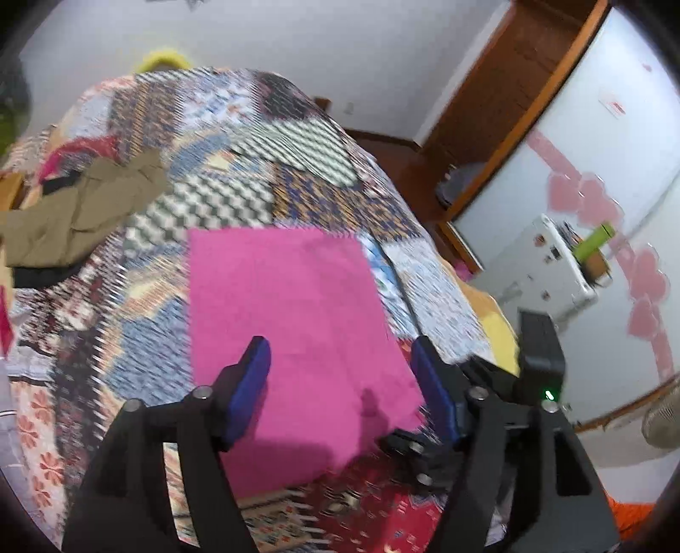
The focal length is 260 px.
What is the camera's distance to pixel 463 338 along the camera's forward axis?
0.346m

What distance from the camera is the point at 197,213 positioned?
274 millimetres

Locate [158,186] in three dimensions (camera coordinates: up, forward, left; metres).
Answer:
(0.132, 0.307, 0.275)

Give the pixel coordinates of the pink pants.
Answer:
(293,323)

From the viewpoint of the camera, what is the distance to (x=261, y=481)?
12.1 cm

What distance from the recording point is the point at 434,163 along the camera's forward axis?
2089mm

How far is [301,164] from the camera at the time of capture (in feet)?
1.427

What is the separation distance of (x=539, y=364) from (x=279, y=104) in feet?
2.226

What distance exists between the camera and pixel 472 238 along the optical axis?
1340 millimetres

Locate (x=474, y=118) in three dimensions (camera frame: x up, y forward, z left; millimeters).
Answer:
(1257, 1640, -1077)

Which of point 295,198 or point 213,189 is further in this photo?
point 295,198

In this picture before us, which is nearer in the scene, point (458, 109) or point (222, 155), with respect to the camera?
point (222, 155)

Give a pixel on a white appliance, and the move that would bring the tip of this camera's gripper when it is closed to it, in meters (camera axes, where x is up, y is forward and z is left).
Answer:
(548,264), offset (0.069, 0.588, -0.741)

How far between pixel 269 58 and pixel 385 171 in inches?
43.41

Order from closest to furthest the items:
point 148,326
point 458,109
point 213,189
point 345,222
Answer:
point 148,326 → point 213,189 → point 345,222 → point 458,109

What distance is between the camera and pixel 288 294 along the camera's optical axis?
23.8 cm

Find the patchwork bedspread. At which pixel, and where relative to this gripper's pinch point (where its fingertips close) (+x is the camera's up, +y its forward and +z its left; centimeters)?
(238, 141), offset (25.0, 23.1, 16.7)

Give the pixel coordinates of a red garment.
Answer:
(80, 149)

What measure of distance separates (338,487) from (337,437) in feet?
0.129

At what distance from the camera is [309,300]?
0.244 m

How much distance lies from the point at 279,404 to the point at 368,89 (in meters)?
1.968
